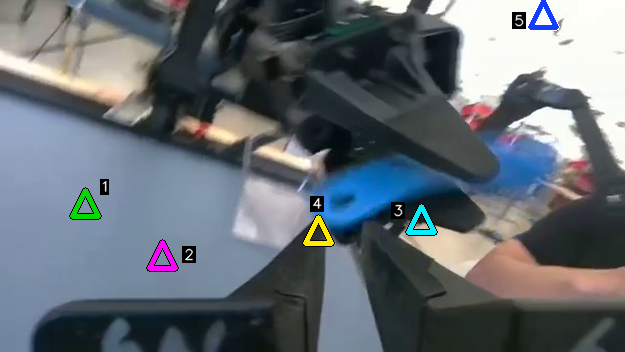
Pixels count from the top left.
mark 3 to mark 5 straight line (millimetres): 4234
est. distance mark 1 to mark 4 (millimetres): 391
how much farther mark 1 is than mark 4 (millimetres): 278
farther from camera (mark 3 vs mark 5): mark 5
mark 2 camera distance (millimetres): 357
